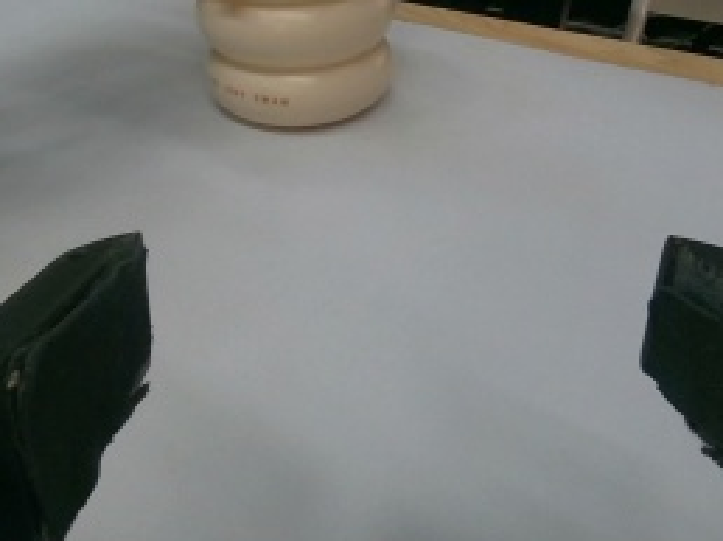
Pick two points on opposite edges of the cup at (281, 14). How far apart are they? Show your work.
Physical size ~ 9.5 cm
Edge pixels: (197, 14), (390, 14)
Apparent size = 390 - 197 = 193 px
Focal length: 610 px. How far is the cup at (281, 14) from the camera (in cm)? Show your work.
Depth = focal length * physical size / apparent size = 610 * 9.5 / 193 = 30.0 cm
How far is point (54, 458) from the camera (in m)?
0.066
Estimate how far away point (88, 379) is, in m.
0.073
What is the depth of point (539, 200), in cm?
26.6
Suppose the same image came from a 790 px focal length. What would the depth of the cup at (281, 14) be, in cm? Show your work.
Depth = focal length * physical size / apparent size = 790 * 9.5 / 193 = 38.9 cm
